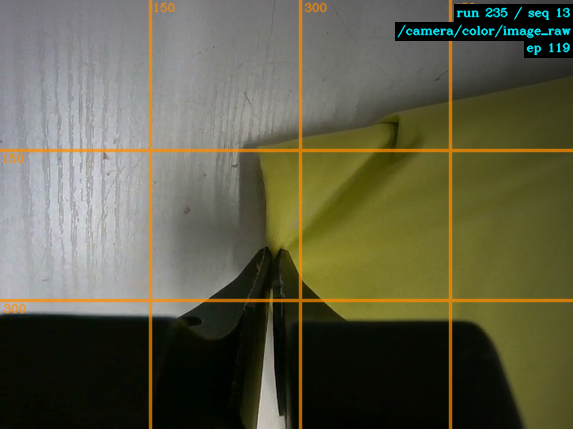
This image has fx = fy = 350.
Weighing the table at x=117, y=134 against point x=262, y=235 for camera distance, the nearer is the table at x=117, y=134.
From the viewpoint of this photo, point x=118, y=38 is 125 mm away.
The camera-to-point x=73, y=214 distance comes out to 138 mm.
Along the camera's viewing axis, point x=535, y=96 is 157 mm out.
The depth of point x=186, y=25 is 130 mm.
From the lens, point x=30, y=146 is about 127 mm away.
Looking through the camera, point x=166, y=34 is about 129 mm away.
